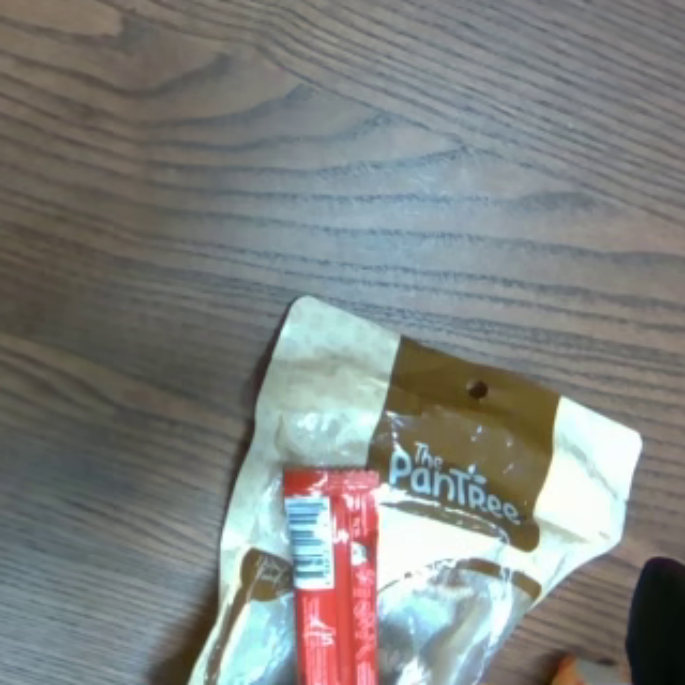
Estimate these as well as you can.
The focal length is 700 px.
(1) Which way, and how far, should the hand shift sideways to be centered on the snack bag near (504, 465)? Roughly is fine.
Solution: right 9 centimeters
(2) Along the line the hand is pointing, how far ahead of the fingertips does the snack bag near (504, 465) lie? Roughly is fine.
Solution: 14 centimeters
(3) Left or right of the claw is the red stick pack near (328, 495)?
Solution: right
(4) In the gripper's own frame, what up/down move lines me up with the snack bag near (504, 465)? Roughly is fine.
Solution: down 8 centimeters
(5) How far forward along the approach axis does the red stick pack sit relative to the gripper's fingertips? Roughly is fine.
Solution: 13 centimeters
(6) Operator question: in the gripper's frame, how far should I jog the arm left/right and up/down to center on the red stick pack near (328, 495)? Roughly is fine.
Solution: right 3 centimeters; down 8 centimeters
